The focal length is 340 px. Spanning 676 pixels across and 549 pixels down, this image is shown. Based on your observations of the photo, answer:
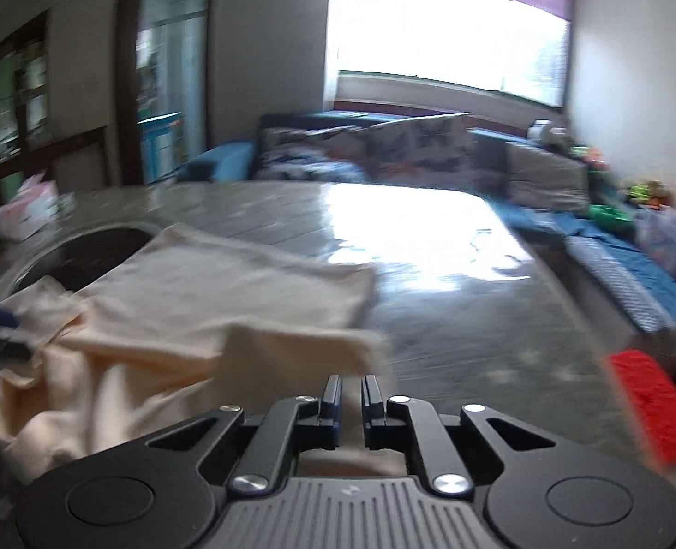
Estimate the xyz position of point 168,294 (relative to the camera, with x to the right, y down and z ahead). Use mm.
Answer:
(-163, 16, 301)

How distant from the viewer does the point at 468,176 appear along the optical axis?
1.880 metres

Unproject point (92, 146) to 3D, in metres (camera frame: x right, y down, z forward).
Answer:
(-1.881, -1.016, 1.992)

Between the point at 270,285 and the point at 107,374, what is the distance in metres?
0.172

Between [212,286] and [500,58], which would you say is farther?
[500,58]

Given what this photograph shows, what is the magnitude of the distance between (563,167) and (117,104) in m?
3.158

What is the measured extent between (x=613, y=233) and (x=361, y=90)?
2085 mm

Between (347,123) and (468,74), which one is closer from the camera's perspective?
(347,123)

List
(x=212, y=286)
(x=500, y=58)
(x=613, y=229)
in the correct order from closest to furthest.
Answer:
(x=212, y=286)
(x=613, y=229)
(x=500, y=58)

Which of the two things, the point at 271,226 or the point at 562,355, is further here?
the point at 271,226

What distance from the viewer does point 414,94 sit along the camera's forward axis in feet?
8.014

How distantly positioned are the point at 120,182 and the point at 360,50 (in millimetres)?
2201

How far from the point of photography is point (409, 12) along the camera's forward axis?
218.0cm

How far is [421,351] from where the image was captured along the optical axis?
25.3 centimetres

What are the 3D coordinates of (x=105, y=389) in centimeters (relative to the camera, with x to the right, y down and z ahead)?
(-15.4, 7.1, 17.8)

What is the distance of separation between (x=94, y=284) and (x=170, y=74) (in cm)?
442.5

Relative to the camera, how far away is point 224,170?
1.504 metres

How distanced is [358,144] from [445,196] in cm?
143.7

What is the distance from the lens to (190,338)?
24.8 cm

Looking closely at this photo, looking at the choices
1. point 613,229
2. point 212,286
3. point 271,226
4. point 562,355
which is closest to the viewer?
point 562,355

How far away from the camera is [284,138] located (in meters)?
1.878

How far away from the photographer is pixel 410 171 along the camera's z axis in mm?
1881

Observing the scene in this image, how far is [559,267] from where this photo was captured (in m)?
1.510
